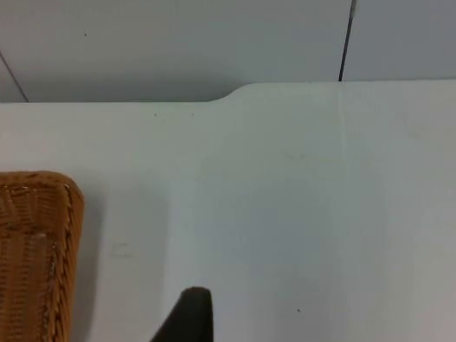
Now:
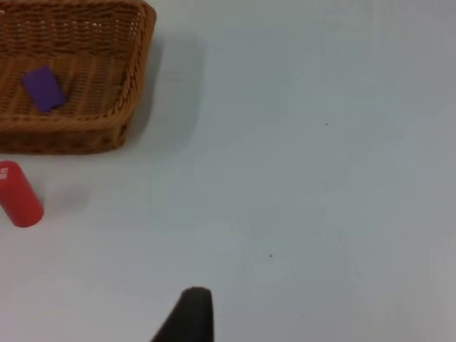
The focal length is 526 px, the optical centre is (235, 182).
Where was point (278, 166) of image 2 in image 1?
out of view
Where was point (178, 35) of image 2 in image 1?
[115, 185]
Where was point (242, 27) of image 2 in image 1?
[190, 166]
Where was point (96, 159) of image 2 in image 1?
out of view
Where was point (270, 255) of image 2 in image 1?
out of view
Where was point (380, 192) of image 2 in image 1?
out of view
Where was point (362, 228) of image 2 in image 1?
out of view
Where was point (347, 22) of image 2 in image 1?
[309, 152]
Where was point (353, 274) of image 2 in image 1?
out of view
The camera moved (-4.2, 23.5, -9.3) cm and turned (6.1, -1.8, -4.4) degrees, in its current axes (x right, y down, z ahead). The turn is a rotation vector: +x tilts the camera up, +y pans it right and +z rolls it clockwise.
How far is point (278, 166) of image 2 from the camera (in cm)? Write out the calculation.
Match in image 1: out of view, so can't triangulate
Estimated depth ≈ 50.4 cm
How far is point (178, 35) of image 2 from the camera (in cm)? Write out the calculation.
Match in image 1: (115, 185)
Lens distortion: small
Corrected for the turn = (115, 185) rotated by (-6.1, 1.8, 4.4) degrees = (130, 232)
Disparity in y = 232 - 35 = 197 px
Pixels from centre = 232 - 182 = 50 px
Depth = (focal length · move down - pixels from centre · move ahead) / disparity = (526 · 23.5 - 50 · (-9.3)) / 197 = (12361 - (-465)) / 197 = 12826 / 197 = 65.1 cm
